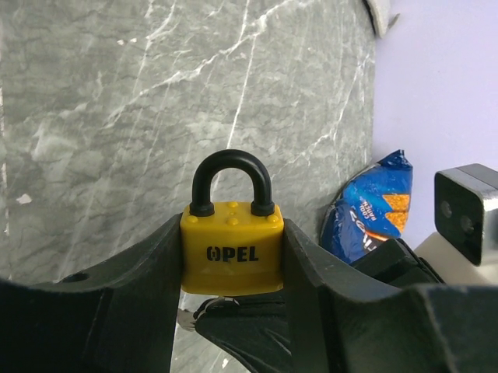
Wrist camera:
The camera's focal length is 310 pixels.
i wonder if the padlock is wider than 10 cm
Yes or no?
No.

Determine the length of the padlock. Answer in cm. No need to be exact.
About 6 cm.

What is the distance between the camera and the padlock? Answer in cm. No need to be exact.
About 12 cm.

